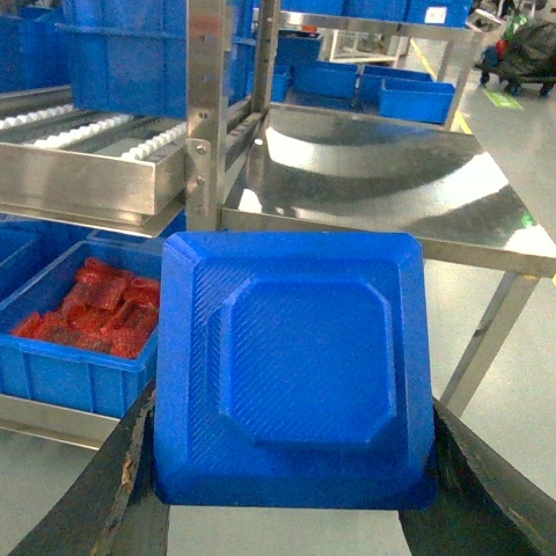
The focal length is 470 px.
### Would you mind estimating how wide the blue bin at <293, 385> is, in cm? Roughly is fine. Say it as you would aloud.
four centimetres

### Say the depth of the blue bin at <293, 385>. [cm] Roughly is fine. Say it as you would aloud.
seven centimetres

